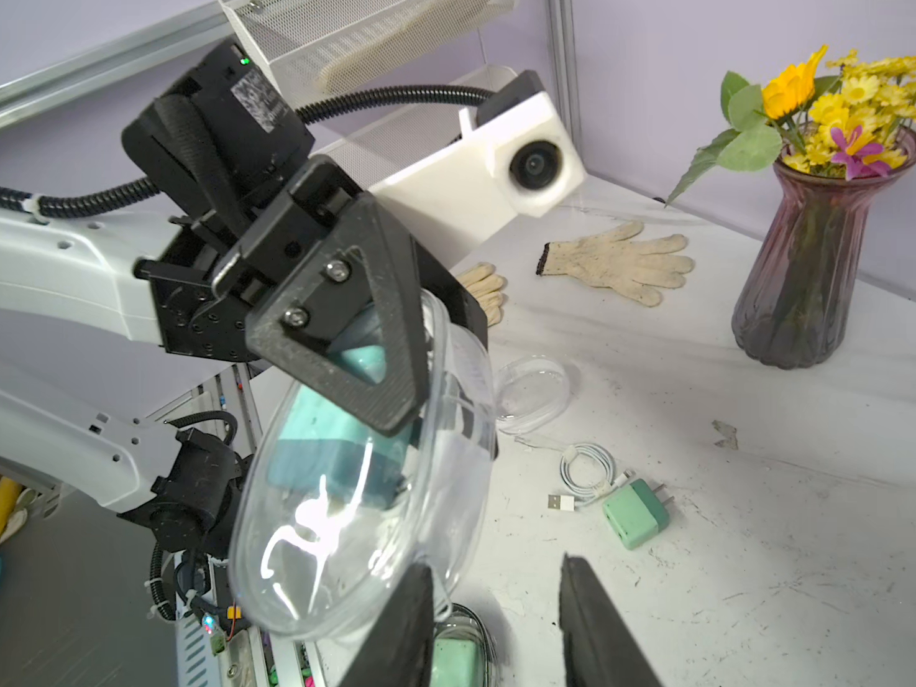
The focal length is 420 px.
**Which side of the fingers is the teal adapter at (329, 457) on, and how far over? I need it in inches. Digits only. Use signs: + is right.**
-1.9

**Distance the end effector must still advance to come level with the teal adapter at (329, 457)? I need it in inches. Digits only.**
1.3

**Report the teal adapter at (329, 457)'s offset above or below the gripper's aim line in the gripper's own frame. I need it in inches. Digits only. Use signs: + is up.**
0.2

